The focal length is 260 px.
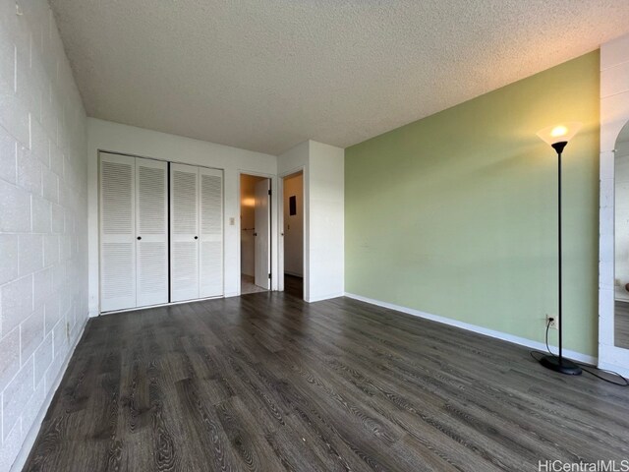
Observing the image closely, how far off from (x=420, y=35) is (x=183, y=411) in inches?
117

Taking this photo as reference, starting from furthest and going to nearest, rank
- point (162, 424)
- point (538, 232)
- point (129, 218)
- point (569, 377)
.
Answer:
point (129, 218) → point (538, 232) → point (569, 377) → point (162, 424)

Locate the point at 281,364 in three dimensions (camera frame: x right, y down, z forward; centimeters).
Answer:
(-27, 103, 208)

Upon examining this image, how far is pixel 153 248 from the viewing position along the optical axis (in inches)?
141

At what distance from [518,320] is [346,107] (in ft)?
9.23

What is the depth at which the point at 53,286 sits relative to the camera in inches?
66.6

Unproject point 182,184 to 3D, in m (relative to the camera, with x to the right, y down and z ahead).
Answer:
(-1.94, -0.76, 3.79)

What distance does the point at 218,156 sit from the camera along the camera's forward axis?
4082mm

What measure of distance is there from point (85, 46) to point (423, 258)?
12.4ft

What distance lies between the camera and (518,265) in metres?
2.47

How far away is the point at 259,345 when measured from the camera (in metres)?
2.42

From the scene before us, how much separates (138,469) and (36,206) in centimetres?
144

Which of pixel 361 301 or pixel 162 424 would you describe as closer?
pixel 162 424

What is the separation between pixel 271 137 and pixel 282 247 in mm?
1898

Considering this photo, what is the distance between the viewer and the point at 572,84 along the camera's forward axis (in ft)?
7.13

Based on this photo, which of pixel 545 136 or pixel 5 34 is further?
pixel 545 136

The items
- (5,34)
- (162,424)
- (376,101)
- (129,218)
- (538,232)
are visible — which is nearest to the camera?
(5,34)

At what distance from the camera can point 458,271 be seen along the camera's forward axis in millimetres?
2900

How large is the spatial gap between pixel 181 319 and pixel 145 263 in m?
1.03

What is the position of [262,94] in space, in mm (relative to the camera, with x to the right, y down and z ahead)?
(-535, -1462, 2678)

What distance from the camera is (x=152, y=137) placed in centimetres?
356

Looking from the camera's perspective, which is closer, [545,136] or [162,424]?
[162,424]

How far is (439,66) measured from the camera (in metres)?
2.24
